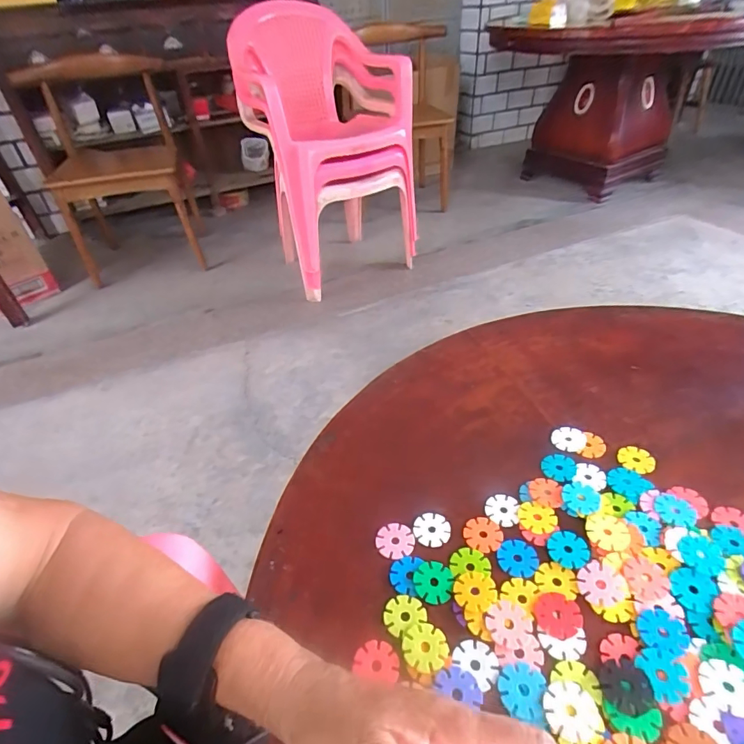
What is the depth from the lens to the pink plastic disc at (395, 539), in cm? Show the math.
Edge pixels: (375, 541), (415, 541)
Physical size across the line of sight ≈ 3.5 cm
Size in the image = 415 − 375 = 40 px
Focal length ≈ 450 px
Depth = focal length × physical size ÷ size in the image = 450 × 3.5 ÷ 40 = 39.4 cm
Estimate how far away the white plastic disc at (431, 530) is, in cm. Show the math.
Edge pixels: (412, 530), (450, 530)
Physical size across the line of sight ≈ 3.4 cm
Size in the image = 450 − 412 = 38 px
Depth = focal length × physical size ÷ size in the image = 450 × 3.4 ÷ 38 = 40.3 cm
